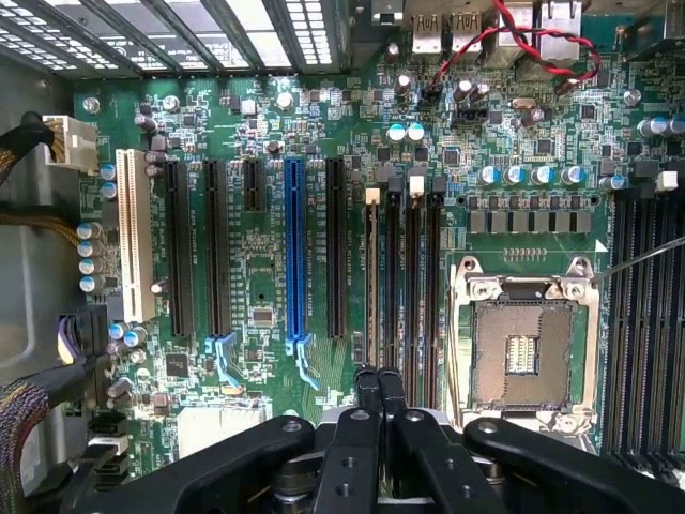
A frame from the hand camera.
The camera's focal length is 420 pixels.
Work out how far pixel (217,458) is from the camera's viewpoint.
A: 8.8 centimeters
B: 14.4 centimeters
A

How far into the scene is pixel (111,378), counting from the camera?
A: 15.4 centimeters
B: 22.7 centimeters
B

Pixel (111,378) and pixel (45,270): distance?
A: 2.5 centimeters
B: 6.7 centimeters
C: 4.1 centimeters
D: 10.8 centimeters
B

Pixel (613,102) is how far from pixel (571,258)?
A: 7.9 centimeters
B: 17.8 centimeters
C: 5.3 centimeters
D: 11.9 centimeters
A

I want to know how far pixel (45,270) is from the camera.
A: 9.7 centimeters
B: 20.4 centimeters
B

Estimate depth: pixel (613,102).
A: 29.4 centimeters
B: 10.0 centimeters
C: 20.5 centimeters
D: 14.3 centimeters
C

